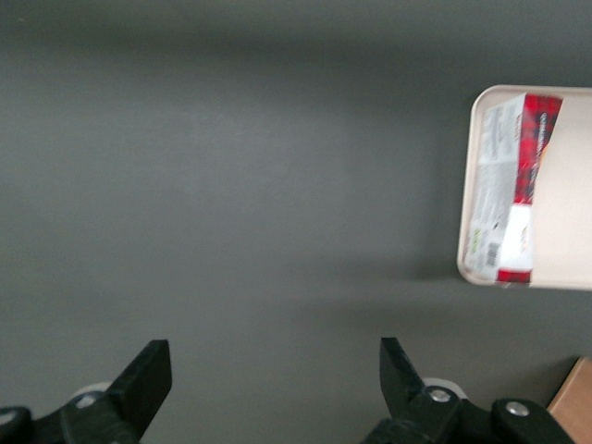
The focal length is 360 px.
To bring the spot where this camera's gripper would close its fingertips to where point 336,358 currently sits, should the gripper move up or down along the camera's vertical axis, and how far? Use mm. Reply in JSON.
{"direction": "down", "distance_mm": 141}

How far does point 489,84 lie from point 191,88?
403mm

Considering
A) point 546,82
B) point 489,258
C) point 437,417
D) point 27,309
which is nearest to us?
point 437,417

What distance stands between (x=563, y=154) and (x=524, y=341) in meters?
0.27

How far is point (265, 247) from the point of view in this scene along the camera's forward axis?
0.51 metres

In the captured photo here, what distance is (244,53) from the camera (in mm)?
484

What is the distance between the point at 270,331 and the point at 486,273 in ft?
0.99

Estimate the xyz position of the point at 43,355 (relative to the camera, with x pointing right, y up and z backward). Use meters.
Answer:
(-0.389, -0.196, -0.542)

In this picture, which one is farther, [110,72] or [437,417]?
[110,72]

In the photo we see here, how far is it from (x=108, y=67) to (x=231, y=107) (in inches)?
7.06

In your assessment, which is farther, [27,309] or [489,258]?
[27,309]

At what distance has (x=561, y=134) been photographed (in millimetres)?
481

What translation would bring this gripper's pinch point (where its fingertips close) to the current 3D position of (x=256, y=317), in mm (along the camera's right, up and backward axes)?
(-49, -80, -361)

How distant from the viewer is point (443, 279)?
0.51 metres

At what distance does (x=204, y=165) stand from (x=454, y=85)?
357 millimetres

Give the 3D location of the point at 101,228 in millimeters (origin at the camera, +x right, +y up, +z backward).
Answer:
(-286, -2, -517)

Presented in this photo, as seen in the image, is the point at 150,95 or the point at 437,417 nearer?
the point at 437,417

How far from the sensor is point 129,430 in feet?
0.28

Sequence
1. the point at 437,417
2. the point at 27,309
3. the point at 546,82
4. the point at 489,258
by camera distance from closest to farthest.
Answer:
the point at 437,417, the point at 489,258, the point at 546,82, the point at 27,309

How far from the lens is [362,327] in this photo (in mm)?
521

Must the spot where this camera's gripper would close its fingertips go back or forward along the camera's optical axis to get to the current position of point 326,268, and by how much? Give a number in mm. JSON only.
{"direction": "forward", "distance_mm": 350}

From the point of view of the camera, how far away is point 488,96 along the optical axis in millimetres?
480

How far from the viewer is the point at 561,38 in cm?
46.8

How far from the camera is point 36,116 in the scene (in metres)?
0.50

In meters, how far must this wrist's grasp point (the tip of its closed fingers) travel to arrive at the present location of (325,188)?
0.36

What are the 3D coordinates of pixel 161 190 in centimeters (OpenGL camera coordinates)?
(-19.5, 5.2, -50.8)

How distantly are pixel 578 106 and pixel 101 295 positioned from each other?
28.24 inches
